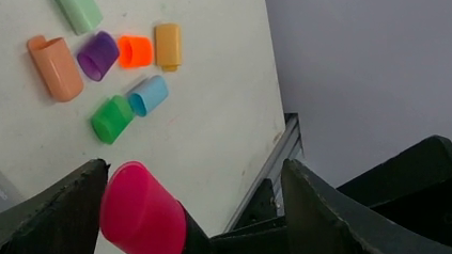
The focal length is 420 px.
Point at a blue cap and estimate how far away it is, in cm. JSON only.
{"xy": [145, 96], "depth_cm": 35.4}
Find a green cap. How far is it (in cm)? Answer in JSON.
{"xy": [114, 114], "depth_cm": 32.2}
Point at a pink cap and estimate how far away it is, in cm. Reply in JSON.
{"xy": [143, 221], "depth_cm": 12.2}
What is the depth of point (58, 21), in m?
0.292
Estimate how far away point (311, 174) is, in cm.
12.3
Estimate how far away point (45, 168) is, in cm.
27.7
